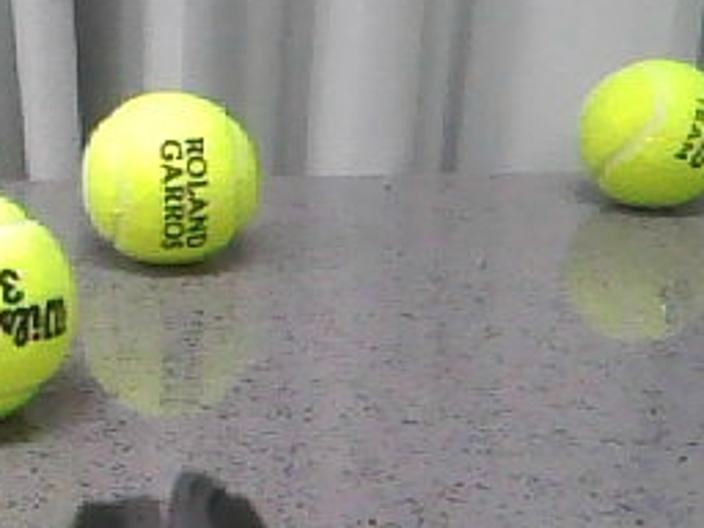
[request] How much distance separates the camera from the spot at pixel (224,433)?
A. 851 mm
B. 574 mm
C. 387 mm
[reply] C. 387 mm
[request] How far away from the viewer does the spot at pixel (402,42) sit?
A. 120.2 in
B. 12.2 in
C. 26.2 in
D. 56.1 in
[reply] C. 26.2 in
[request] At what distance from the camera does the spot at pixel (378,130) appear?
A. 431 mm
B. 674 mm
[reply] B. 674 mm
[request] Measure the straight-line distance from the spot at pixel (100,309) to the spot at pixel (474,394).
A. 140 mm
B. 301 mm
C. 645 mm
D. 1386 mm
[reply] A. 140 mm
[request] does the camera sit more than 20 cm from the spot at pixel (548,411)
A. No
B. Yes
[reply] B. Yes
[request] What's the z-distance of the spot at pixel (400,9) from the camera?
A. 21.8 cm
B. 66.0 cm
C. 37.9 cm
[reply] B. 66.0 cm
